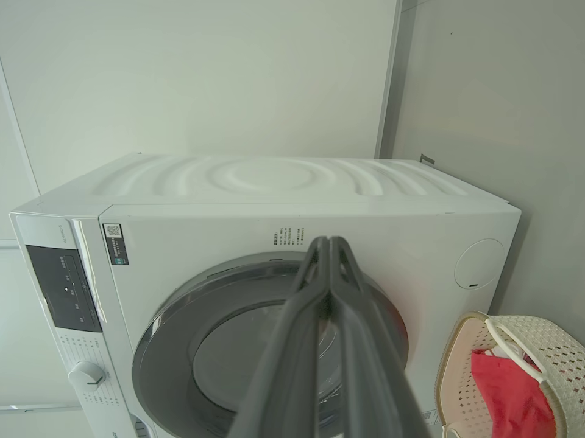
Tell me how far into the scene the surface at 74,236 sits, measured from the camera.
18.4 in

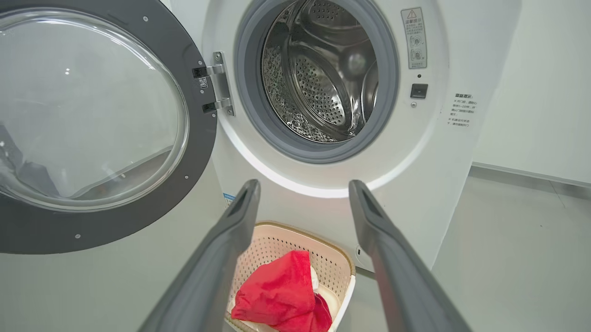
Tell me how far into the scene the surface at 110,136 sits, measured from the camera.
13.2 in

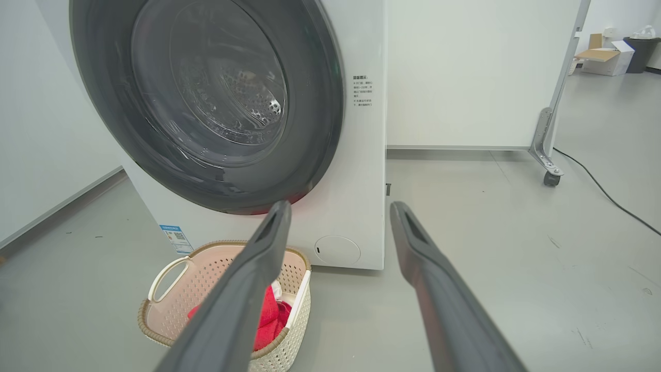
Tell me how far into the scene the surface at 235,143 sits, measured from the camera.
19.8 in

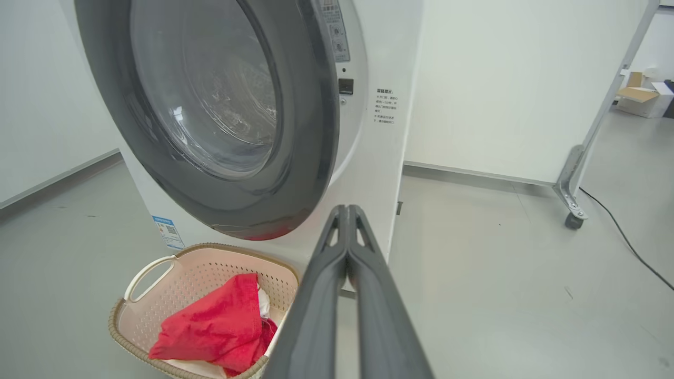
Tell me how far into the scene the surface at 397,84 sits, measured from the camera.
13.0 in

